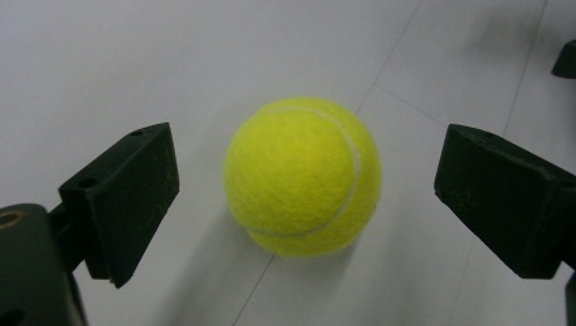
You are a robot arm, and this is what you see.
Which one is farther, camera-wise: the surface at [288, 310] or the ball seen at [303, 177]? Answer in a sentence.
Given the surface at [288, 310] and the ball seen at [303, 177], the farther one from the lens is the surface at [288, 310].
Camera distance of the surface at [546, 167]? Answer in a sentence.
Seen from the camera, the surface at [546, 167] lies at a depth of 6.1 centimeters.
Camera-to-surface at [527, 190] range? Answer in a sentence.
The surface at [527, 190] sits 6.2 centimeters from the camera.
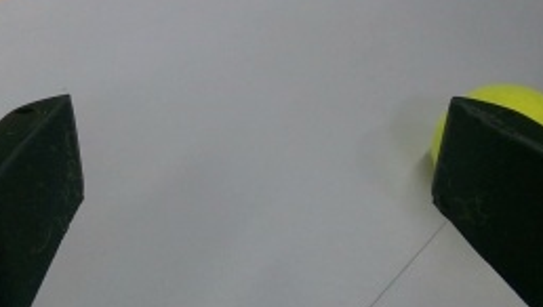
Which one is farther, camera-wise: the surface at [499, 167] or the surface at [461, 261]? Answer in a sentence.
Given the surface at [499, 167] and the surface at [461, 261], the farther one from the lens is the surface at [461, 261].
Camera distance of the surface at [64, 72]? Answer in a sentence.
Seen from the camera, the surface at [64, 72] lies at a depth of 27.0 centimeters.
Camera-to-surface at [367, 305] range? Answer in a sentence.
The surface at [367, 305] sits 22.4 centimeters from the camera.
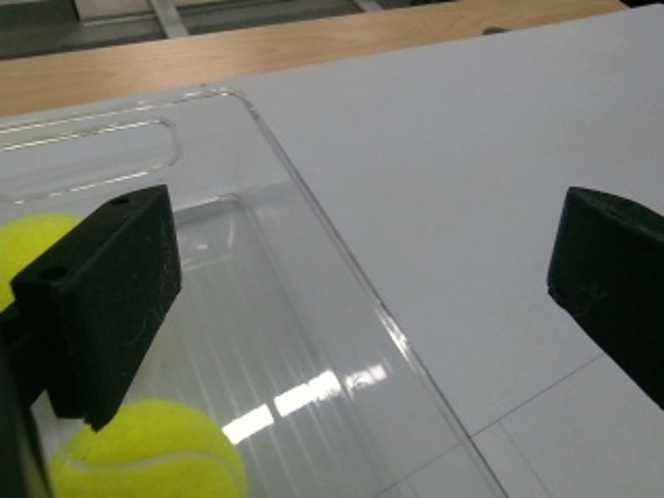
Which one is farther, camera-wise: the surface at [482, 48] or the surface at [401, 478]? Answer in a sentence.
Given the surface at [482, 48] and the surface at [401, 478], the farther one from the lens is the surface at [482, 48].
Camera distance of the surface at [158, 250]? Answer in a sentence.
Seen from the camera, the surface at [158, 250] lies at a depth of 8.9 centimeters.
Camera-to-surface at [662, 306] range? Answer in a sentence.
The surface at [662, 306] sits 6.9 centimeters from the camera.
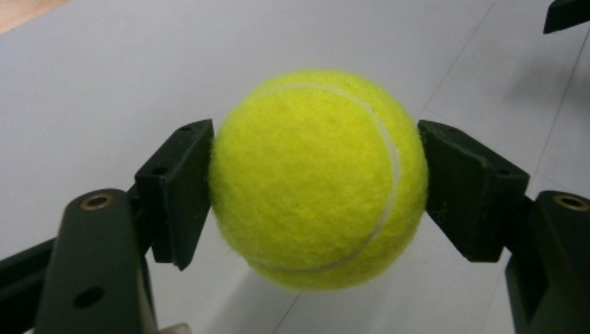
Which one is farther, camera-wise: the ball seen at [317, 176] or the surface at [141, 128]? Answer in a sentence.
Given the ball seen at [317, 176] and the surface at [141, 128], the farther one from the lens is the surface at [141, 128].
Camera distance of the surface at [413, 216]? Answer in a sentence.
Seen from the camera, the surface at [413, 216] lies at a depth of 8.6 centimeters.
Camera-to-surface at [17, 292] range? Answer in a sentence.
The surface at [17, 292] sits 6.2 centimeters from the camera.
